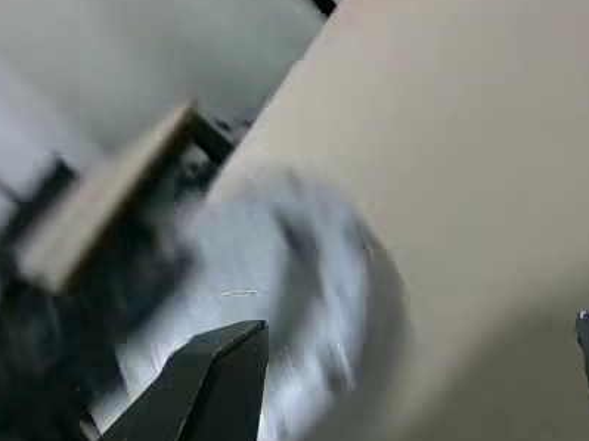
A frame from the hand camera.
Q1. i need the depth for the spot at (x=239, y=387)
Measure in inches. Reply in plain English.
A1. I'd estimate 3 inches.

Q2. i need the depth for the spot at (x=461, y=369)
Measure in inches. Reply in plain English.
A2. I'd estimate 8 inches.

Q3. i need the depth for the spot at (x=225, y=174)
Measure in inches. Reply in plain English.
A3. I'd estimate 27 inches.

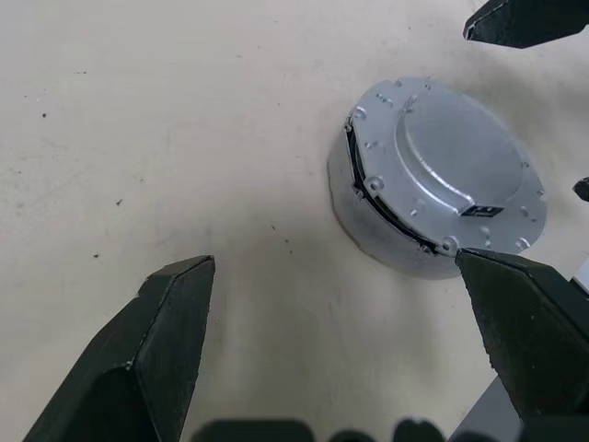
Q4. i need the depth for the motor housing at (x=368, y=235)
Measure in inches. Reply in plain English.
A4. I'd estimate 6 inches.

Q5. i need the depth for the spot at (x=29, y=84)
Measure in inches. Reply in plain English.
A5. I'd estimate 5 inches.

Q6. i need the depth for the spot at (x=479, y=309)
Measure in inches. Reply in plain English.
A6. I'd estimate 4 inches.

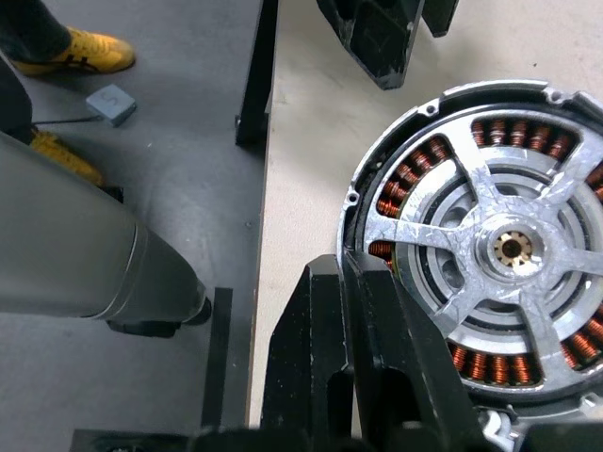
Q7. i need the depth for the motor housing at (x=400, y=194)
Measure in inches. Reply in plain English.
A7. I'd estimate 4 inches.

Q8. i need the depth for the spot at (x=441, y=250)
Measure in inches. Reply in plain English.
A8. I'd estimate 4 inches.

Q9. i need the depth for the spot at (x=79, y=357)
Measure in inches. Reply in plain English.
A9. I'd estimate 28 inches.

